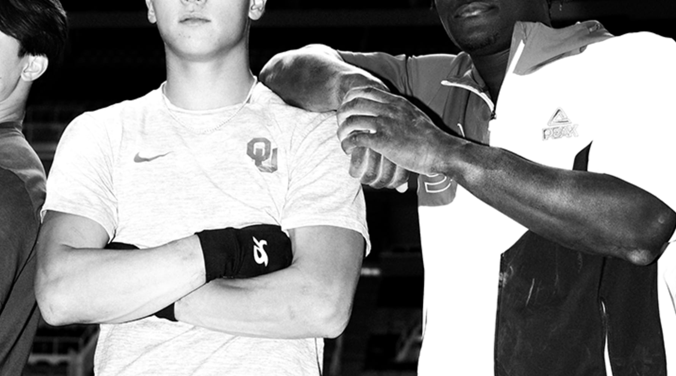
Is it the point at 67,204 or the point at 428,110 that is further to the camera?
the point at 428,110

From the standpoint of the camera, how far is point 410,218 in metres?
27.9

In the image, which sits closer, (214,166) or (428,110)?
(214,166)

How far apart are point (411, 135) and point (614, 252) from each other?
1.26 feet

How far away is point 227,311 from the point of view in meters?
1.93

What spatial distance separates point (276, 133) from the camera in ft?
7.11

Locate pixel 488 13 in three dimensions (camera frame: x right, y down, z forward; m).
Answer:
(0.29, -0.34, 2.35)

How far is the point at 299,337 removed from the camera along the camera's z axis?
1980 mm

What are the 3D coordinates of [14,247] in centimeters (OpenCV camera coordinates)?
(-56, 10, 207)

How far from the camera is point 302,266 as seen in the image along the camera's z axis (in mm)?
2001

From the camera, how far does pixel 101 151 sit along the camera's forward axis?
7.06 ft

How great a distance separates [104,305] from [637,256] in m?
0.86

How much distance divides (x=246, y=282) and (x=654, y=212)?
67 cm

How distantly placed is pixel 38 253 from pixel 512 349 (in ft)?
2.72

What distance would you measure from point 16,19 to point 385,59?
77 cm

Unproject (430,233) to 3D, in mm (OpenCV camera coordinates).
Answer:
(176, 87, 2300)

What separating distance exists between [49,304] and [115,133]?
37 cm

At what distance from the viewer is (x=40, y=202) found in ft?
7.24

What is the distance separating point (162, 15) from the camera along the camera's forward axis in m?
2.21

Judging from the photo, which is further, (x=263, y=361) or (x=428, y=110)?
(x=428, y=110)

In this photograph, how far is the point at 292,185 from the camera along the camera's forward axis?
2113 mm
